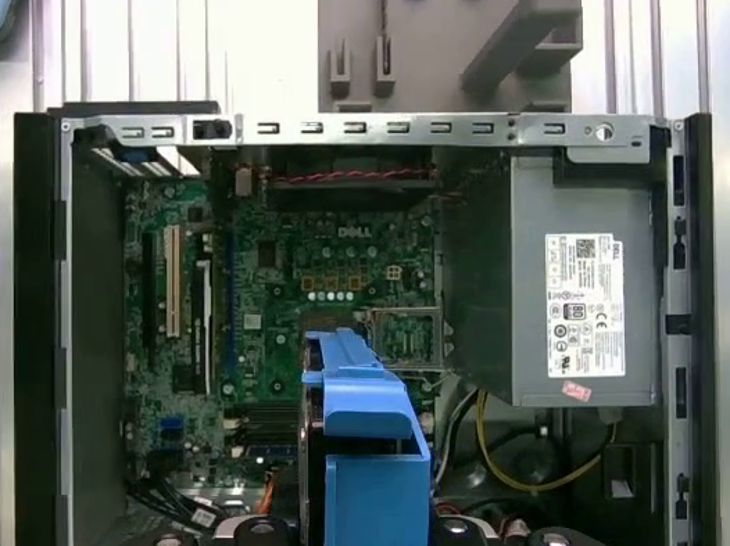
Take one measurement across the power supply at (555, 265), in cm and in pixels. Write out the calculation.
True size: about 13.3 cm
Endpoints: (555, 158), (555, 405)
Size in the image = 405 - 158 = 247 px
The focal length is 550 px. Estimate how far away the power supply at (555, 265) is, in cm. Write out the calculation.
Depth = focal length * true size / size in the image = 550 * 13.3 / 247 = 29.6 cm
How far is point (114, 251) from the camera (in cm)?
39.9
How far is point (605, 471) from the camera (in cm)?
29.8
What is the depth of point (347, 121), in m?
0.279
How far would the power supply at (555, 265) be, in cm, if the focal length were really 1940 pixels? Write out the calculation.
Depth = focal length * true size / size in the image = 1940 * 13.3 / 247 = 104.5 cm
